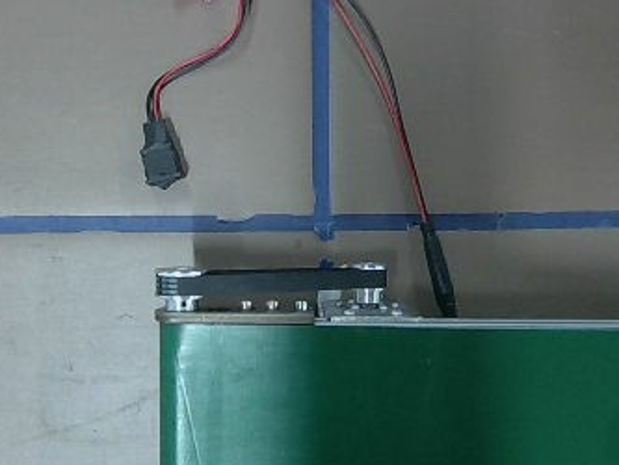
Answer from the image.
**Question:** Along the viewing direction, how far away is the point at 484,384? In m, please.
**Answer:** About 0.443 m.

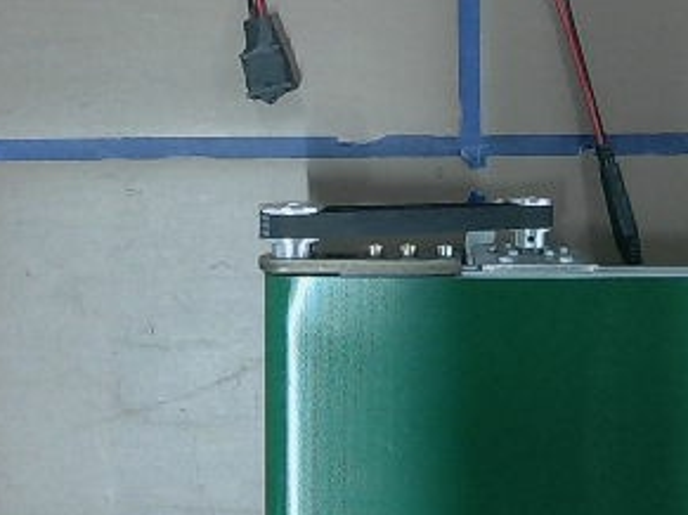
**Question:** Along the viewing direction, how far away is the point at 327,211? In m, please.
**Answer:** About 0.455 m.

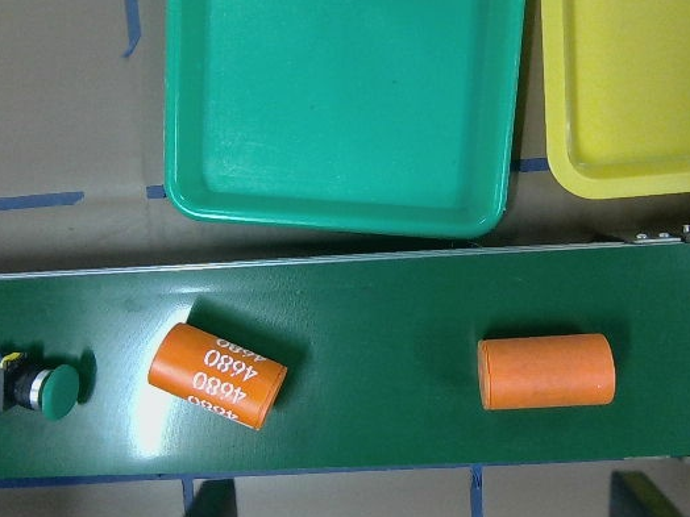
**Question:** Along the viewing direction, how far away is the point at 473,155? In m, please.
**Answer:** About 0.461 m.

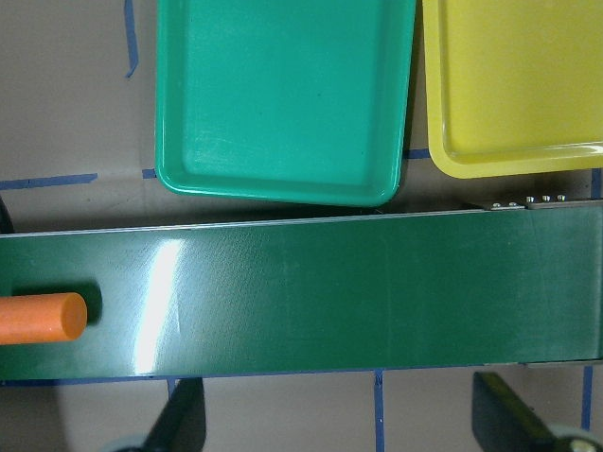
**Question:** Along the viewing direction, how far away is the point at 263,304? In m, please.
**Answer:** About 0.428 m.

